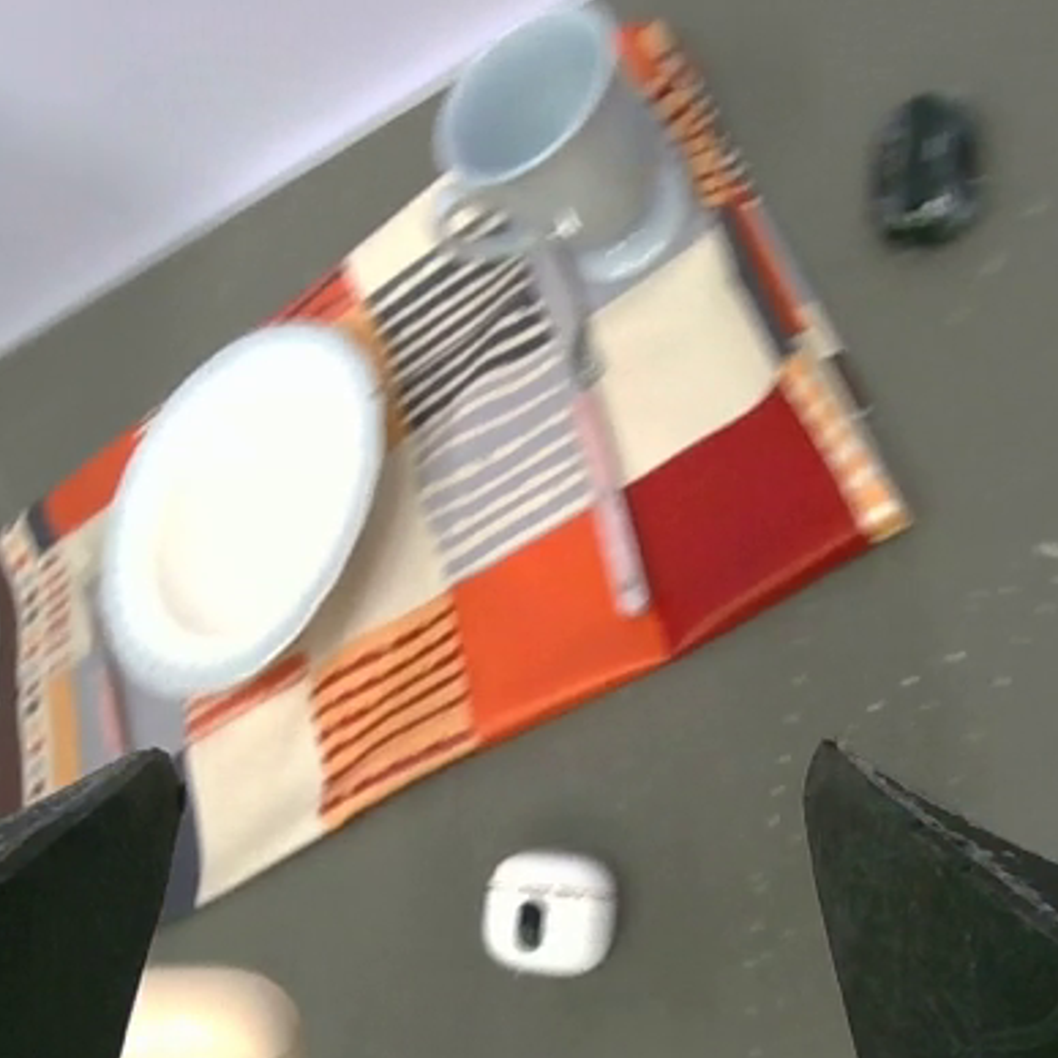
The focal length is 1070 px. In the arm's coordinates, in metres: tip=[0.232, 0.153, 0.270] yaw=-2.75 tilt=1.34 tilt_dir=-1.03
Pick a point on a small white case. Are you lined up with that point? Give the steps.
Small white case: pixel (552, 912)
Spot straight below the gripper: (938, 964)
Gap right in the picture ≈ -0.133 m
Gap up in the picture ≈ 0.027 m
Picture right, in the arm's axes = (cos(yaw), sin(yaw)) = (cos(-2.75), sin(-2.75)) = (-0.924, -0.382)
Picture up, in the arm's axes = (-sin(yaw), cos(yaw)) = (0.382, -0.924)
Move = gap right × picture right + gap up × picture up = -0.133 × (-0.924, -0.382) + 0.027 × (0.382, -0.924) = (0.133, 0.026) m
New position = tip + move = (0.232, 0.153) + (0.133, 0.026) = (0.365, 0.179) m
Distance to move = √(0.133² + 0.026²) = 0.136 m
Lined up (within 0.02 m)? 0.136 ≥ 0.02, so no
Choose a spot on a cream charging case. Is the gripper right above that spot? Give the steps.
Cream charging case: pixel (205, 1037)
Spot straight below the gripper: (938, 964)
Gap right in the picture ≈ -0.112 m
Gap up in the picture ≈ -0.028 m
Picture right, in the arm's axes = (cos(yaw), sin(yaw)) = (cos(-2.75), sin(-2.75)) = (-0.924, -0.382)
Picture up, in the arm's axes = (-sin(yaw), cos(yaw)) = (0.382, -0.924)
Move = gap right × picture right + gap up × picture up = -0.112 × (-0.924, -0.382) + (-0.028) × (0.382, -0.924) = (0.093, 0.069) m
New position = tip + move = (0.232, 0.153) + (0.093, 0.069) = (0.325, 0.222) m
Distance to move = √(0.093² + 0.069²) = 0.116 m
Lined up (within 0.02 m)? 0.116 ≥ 0.02, so no
